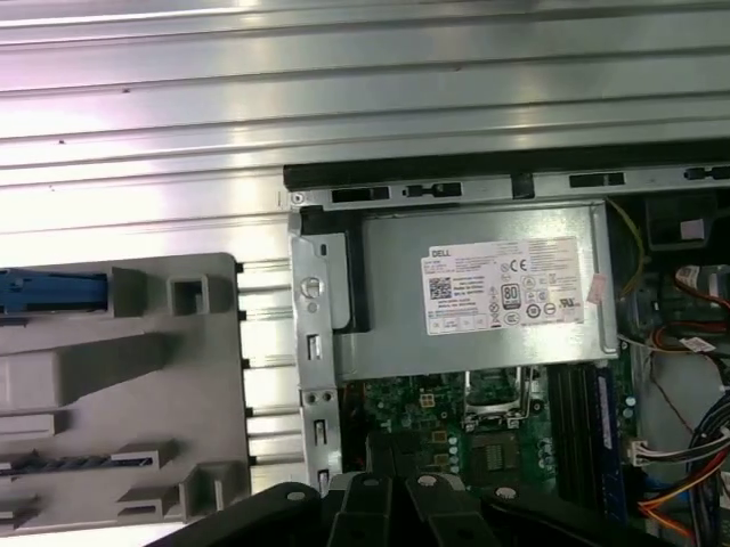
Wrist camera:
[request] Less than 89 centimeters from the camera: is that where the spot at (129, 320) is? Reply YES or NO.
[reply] YES.
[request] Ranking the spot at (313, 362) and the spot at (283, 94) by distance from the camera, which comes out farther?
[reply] The spot at (283, 94).
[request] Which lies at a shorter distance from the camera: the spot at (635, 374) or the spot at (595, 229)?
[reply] The spot at (595, 229).
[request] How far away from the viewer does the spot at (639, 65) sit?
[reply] 39.1 centimeters.
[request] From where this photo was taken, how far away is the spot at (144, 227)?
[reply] 37.6 centimeters.
